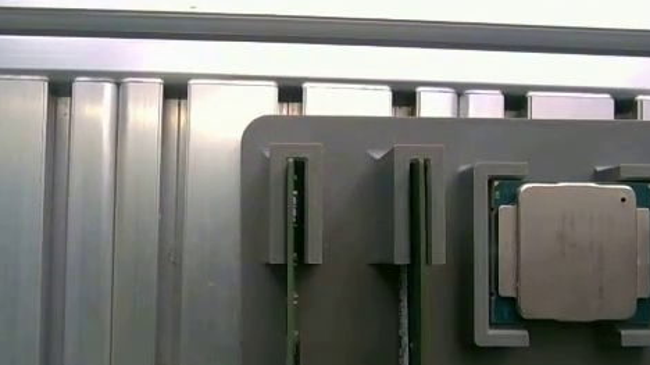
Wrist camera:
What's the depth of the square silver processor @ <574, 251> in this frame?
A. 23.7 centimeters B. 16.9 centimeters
B
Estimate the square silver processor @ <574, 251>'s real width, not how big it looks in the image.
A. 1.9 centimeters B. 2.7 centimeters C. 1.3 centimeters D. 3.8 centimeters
D
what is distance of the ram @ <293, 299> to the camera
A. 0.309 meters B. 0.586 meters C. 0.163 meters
C
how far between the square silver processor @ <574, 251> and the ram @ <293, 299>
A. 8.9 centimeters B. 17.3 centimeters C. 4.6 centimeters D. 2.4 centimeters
A
